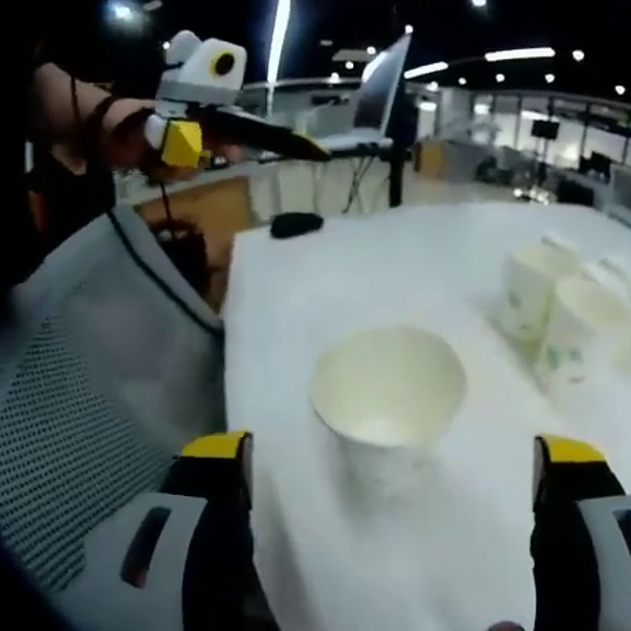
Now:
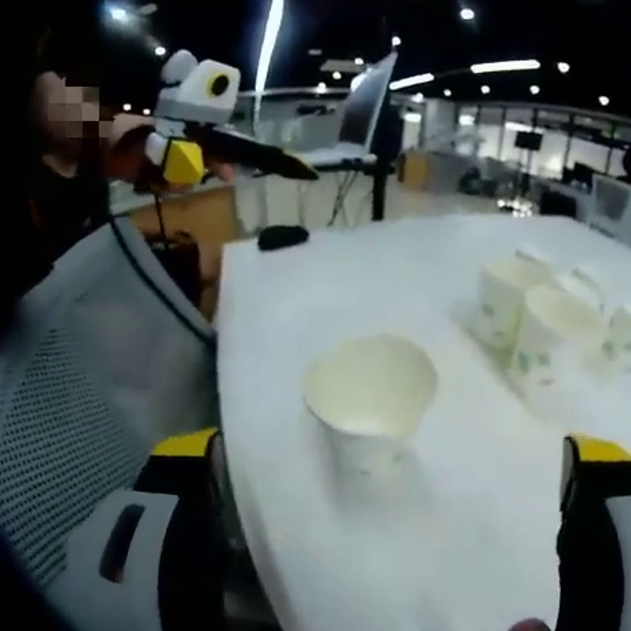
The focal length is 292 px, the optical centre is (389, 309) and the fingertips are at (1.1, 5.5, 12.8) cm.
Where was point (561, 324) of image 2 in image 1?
[593, 316]
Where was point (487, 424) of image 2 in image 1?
[514, 422]
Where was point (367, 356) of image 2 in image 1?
[383, 348]
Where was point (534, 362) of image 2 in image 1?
[564, 357]
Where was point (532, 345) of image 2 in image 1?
[563, 339]
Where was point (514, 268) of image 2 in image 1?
[541, 256]
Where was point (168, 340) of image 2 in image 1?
[171, 331]
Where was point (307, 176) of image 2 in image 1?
[320, 158]
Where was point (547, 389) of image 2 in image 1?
[578, 387]
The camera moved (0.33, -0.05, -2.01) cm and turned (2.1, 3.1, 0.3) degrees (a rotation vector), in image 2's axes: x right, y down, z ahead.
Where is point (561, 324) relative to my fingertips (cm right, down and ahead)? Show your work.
In image 1: (593, 316)
Lens distortion: too large to triangulate
Estimated depth ≈ 20.1 cm
Right of the camera ≈ 13.5 cm
Down from the camera ≈ 1.2 cm
From the fingertips = (right, down, depth) − fingertips = (13.5, 1.2, 20.1) − (1.1, 5.5, 12.8) = (12.4, -4.3, 7.3) cm
Is that point where the fingertips would close? no
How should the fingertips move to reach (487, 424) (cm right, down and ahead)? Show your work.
In image 1: (514, 422)
Lens distortion: too large to triangulate
Estimated depth ≈ 21.2 cm
Right of the camera ≈ 7.8 cm
Down from the camera ≈ 9.2 cm
From the fingertips = (right, down, depth) − fingertips = (7.8, 9.2, 21.2) − (1.1, 5.5, 12.8) = (6.7, 3.7, 8.4) cm
Is that point where the fingertips would close? no
